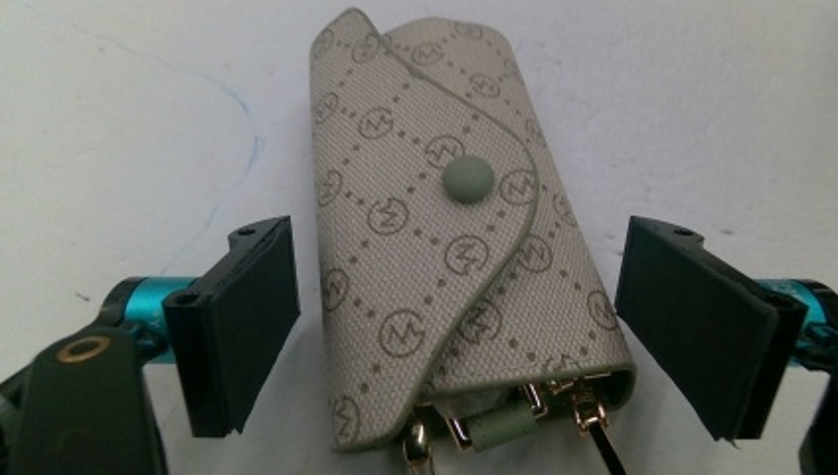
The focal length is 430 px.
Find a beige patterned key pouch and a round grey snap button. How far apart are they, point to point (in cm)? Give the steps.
Beige patterned key pouch: at (469, 321), depth ≈ 7.8 cm
Round grey snap button: at (467, 175), depth ≈ 8.3 cm
Difference in the image plane ≈ 2.7 cm
Depth difference = 8.3 - 7.8 = 0.5 cm
Distance = √(difference in the image plane² + depth difference²) = √(2.7² + 0.5²) = 2.7 cm
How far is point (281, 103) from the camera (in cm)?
14.2
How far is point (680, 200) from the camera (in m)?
0.130
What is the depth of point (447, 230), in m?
0.082
